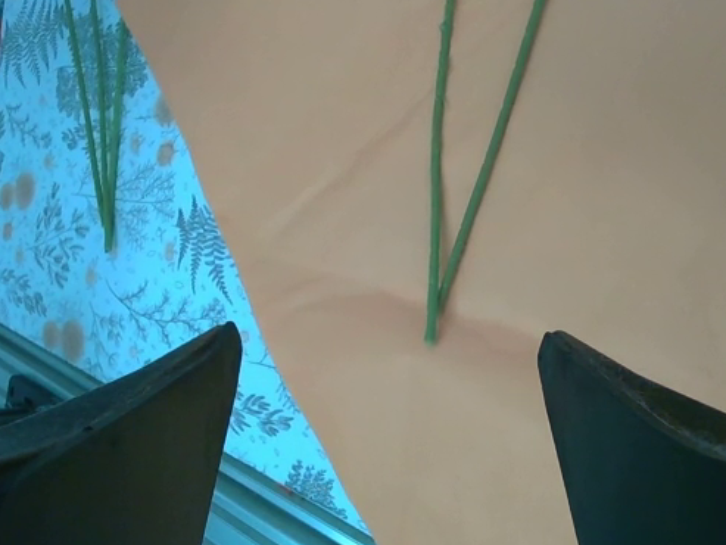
What distance separates point [149, 295] from point [50, 234]? (in m) 0.173
Depth to point [164, 386], please. (in m) 0.104
How far does point [149, 295] lie from the point of view of this shot? (in m) 0.492
